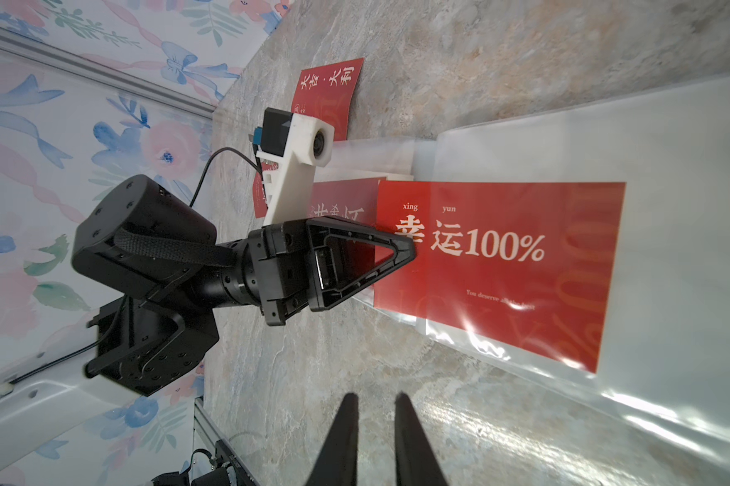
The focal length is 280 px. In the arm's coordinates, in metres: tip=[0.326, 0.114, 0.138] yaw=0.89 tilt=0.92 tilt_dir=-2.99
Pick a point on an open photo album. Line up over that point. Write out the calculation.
Open photo album: pixel (690, 193)
Going straight down, the gripper lands at: (508, 349)
Gap right in the picture: about 0.084 m
Gap up in the picture: about 0.078 m
Picture right, in the arm's axes = (cos(yaw), sin(yaw)) = (cos(0.89), sin(0.89)) = (0.629, 0.777)
Picture up, in the arm's axes = (-sin(yaw), cos(yaw)) = (-0.777, 0.629)
Move = gap right * picture right + gap up * picture up = 0.084 * (0.629, 0.777) + 0.078 * (-0.777, 0.629) = (-0.008, 0.114) m
New position = tip + move = (0.326, 0.114) + (-0.008, 0.114) = (0.318, 0.228) m
Length of the move = sqrt((-0.008)^2 + 0.114^2) = 0.114 m
Already lined up (within 0.02 m)? 0.114 >= 0.02, so no
